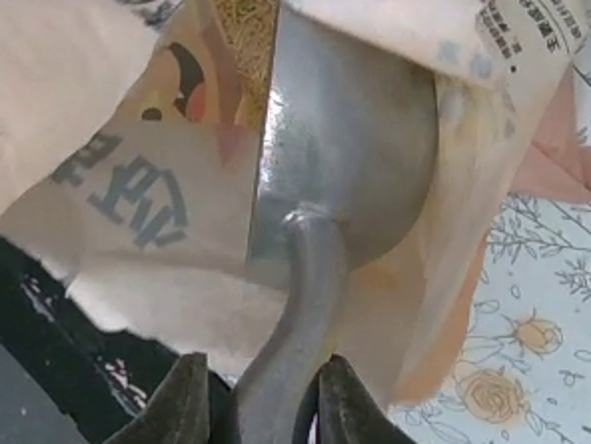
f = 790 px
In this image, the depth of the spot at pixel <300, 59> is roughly 16.7 centimeters.
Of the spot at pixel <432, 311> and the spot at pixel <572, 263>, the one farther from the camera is the spot at pixel <572, 263>.
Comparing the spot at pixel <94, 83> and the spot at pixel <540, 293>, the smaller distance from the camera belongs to the spot at pixel <94, 83>.
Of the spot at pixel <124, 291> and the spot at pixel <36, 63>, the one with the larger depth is the spot at pixel <124, 291>.
